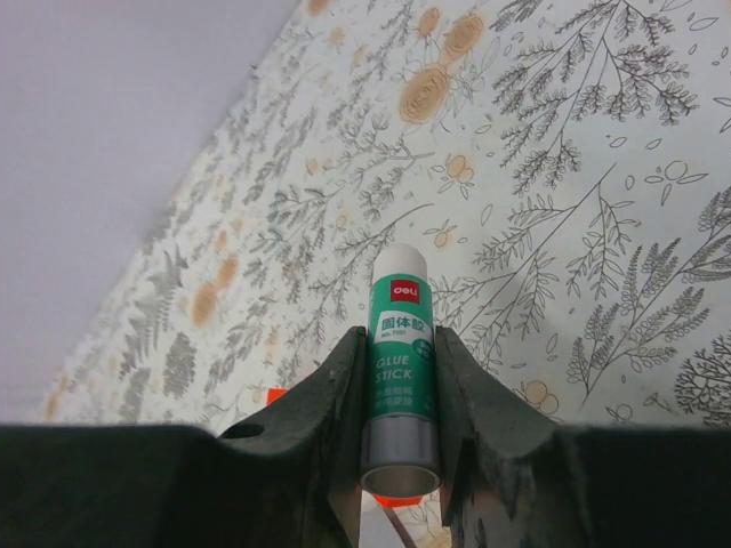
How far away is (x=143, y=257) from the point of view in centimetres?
57.7

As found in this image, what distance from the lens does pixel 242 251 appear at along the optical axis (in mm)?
417

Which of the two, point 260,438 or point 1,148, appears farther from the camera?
point 1,148

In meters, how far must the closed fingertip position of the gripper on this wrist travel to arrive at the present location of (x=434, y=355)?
0.019

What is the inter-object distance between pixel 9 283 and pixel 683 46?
0.658m

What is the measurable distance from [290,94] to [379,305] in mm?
340

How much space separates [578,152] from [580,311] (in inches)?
2.94

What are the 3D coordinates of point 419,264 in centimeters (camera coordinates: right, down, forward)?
(1.7, -0.3, 15.6)

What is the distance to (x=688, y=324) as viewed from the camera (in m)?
0.169

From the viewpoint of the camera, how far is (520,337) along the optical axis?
21.7 centimetres

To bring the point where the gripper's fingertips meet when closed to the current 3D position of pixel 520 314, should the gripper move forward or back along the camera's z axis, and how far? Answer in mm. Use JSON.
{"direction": "forward", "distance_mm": 71}

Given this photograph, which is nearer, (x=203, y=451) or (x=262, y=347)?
(x=203, y=451)

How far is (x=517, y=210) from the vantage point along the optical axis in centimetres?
23.5

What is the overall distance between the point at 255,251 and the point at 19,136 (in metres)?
0.260

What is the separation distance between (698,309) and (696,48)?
111mm

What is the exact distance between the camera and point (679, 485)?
0.029 m

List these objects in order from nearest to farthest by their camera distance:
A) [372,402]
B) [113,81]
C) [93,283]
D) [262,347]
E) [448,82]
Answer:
1. [372,402]
2. [448,82]
3. [262,347]
4. [113,81]
5. [93,283]

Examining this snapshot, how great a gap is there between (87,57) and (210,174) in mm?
138

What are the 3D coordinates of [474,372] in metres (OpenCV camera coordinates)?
(0.024, 0.021, 0.104)

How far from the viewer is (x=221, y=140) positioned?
20.16 inches

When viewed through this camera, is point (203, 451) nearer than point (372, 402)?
Yes

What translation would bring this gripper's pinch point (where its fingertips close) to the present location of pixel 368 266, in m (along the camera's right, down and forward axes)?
(-0.009, -0.024, 0.153)

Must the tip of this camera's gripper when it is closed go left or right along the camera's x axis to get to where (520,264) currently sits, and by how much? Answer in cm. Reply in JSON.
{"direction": "right", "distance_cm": 6.1}

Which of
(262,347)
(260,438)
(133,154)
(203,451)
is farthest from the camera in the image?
(133,154)

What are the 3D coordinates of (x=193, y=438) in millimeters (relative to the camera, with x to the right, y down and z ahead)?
(-13, 13, 38)

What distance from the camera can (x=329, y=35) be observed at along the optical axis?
1.353 feet

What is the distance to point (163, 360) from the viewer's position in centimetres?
47.1
